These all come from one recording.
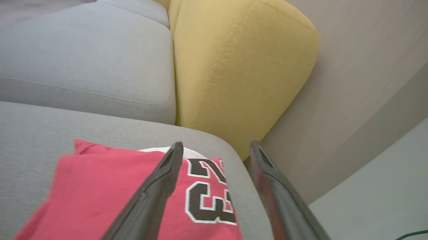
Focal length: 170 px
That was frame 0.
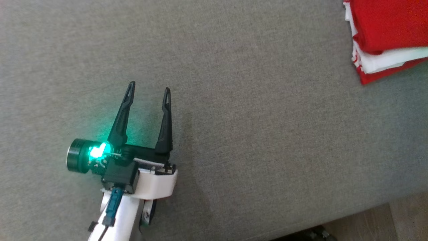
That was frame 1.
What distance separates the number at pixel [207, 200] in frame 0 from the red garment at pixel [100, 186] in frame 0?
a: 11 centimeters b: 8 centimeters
a
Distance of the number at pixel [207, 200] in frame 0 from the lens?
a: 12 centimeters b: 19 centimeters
b
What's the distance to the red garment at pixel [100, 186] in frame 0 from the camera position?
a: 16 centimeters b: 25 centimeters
a
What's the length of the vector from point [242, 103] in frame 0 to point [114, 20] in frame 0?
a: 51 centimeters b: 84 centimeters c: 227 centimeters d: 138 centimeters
b
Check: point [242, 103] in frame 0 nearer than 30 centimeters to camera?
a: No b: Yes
a
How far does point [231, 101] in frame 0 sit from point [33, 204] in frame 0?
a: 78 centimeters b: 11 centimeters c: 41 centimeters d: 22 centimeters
c
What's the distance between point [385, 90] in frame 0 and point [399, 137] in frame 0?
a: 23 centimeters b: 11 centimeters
b
